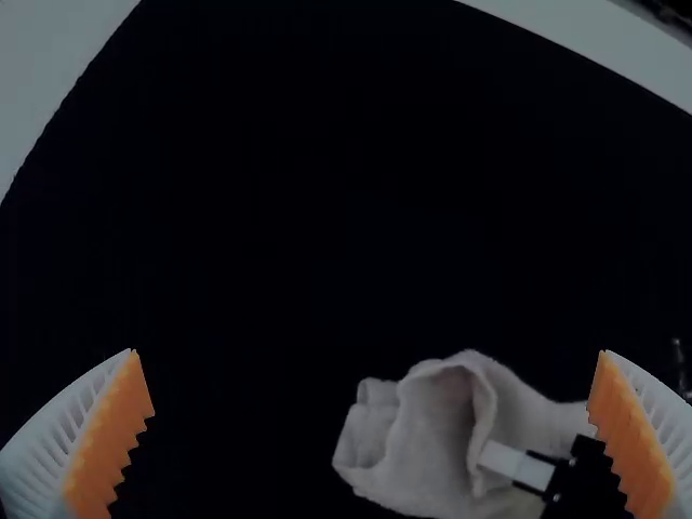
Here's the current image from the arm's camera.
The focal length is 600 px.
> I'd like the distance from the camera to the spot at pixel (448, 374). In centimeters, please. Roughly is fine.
35
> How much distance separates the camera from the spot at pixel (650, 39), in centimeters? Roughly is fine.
85
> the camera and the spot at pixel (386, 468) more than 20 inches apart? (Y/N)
N.
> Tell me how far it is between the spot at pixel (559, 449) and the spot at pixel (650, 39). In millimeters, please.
779
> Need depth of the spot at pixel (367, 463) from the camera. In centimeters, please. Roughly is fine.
35
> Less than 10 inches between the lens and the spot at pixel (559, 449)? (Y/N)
N.
